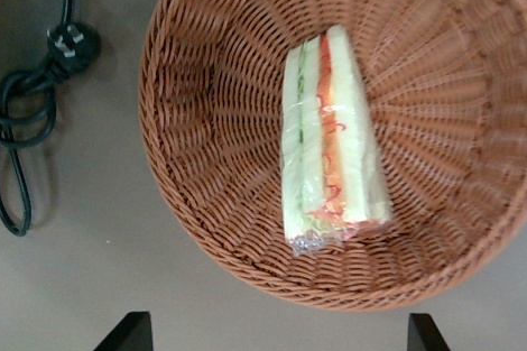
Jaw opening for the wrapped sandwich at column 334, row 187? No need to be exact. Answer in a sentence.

To grasp the wrapped sandwich at column 334, row 187, the gripper must open about 58 mm.

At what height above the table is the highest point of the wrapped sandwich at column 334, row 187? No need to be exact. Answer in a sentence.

The top of the wrapped sandwich at column 334, row 187 is 125 mm above the table.

